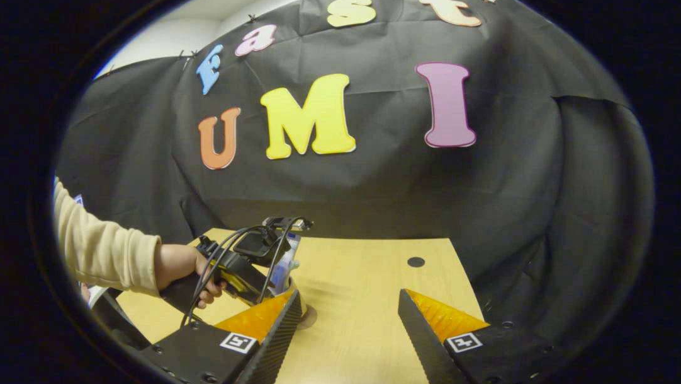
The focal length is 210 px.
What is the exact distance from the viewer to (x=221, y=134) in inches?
32.91

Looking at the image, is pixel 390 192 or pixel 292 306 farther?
pixel 390 192

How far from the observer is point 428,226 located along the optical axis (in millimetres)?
635

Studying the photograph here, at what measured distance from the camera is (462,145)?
50.7 cm

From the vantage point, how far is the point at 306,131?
2.202 feet

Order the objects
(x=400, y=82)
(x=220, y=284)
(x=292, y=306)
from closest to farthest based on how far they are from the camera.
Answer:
(x=292, y=306) → (x=220, y=284) → (x=400, y=82)

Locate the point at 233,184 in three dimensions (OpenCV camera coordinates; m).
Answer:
(-0.495, -0.048, 0.848)

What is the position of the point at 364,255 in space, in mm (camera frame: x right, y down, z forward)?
(74, 229, 613)

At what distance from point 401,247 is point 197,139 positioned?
1186 millimetres

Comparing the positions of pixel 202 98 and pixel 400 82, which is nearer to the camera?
pixel 400 82

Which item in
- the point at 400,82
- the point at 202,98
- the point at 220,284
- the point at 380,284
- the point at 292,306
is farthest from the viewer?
the point at 202,98

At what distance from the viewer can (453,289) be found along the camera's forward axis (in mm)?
384

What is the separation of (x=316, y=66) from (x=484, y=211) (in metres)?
0.821

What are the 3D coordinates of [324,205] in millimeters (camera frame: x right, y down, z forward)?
(-58, 56, 720)

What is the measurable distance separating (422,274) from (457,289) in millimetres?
114

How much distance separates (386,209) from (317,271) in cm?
31.7

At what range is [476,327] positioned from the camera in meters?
0.065

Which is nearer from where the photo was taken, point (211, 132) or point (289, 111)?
point (289, 111)

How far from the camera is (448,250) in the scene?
1.867 feet

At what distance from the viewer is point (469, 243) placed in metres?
0.594

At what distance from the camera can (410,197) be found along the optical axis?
2.025ft

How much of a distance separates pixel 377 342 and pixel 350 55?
916 millimetres

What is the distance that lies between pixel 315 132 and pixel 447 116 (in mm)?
427
